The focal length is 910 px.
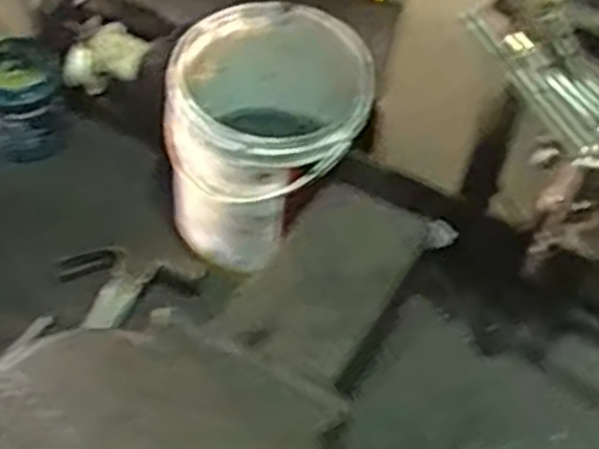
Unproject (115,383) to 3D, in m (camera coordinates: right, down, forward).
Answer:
(-0.105, 0.091, 0.515)

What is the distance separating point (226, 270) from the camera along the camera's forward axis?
0.900 meters

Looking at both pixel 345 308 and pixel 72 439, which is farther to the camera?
pixel 345 308

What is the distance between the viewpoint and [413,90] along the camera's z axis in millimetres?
995

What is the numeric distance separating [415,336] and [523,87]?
0.307 metres

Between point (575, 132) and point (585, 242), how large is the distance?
1.519ft

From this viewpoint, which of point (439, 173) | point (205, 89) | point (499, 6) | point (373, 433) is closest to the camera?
point (499, 6)

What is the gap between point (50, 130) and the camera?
970 mm

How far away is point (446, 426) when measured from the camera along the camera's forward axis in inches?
31.76

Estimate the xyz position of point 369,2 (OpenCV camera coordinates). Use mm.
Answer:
(219, -696, 2859)

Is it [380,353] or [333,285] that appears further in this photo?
[380,353]

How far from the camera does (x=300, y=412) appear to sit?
1.815ft

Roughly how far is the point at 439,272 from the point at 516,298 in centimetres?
8.0

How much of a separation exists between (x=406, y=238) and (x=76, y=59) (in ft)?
1.425

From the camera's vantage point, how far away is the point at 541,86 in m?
0.636

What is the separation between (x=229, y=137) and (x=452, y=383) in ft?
1.001

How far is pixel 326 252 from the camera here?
0.716 meters

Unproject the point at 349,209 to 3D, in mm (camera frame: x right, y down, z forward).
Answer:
(40, -12, 733)

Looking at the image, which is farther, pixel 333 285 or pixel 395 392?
pixel 395 392

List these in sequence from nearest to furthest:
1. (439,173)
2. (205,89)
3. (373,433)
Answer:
1. (373,433)
2. (205,89)
3. (439,173)

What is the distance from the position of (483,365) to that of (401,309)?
93 mm

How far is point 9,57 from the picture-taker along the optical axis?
96.6cm

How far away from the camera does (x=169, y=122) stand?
814 millimetres
